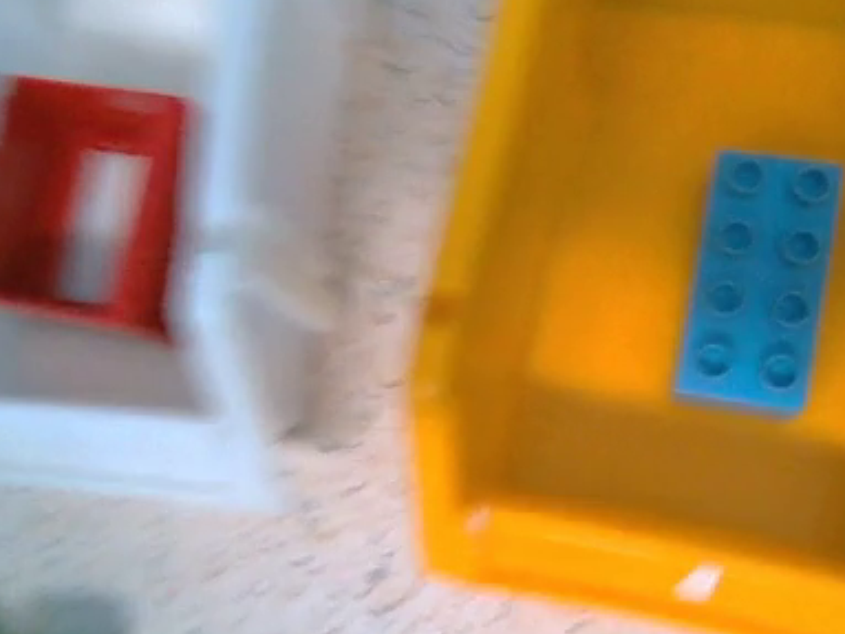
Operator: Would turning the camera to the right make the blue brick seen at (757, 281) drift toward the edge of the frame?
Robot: no
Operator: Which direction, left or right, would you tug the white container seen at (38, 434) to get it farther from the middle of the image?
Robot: left
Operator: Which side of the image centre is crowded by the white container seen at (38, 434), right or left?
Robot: left
